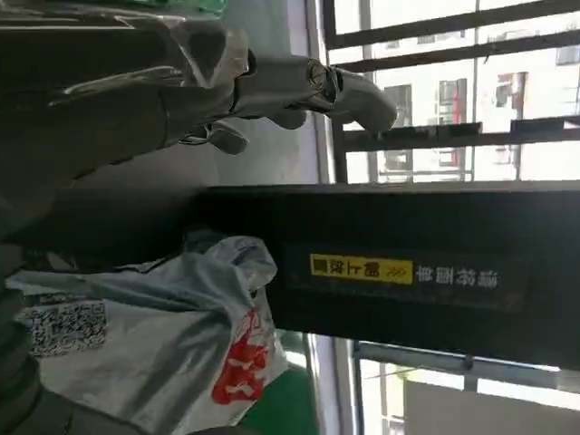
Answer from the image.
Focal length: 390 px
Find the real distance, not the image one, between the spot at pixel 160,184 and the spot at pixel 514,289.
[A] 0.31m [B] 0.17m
A

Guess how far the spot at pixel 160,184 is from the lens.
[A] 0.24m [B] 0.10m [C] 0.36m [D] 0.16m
C

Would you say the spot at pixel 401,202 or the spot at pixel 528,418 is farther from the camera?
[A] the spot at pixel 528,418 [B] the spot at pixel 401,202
A

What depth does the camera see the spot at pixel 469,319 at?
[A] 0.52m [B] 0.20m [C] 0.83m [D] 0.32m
D

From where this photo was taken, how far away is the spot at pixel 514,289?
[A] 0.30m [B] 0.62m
A

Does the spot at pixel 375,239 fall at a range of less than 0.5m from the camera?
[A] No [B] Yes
B

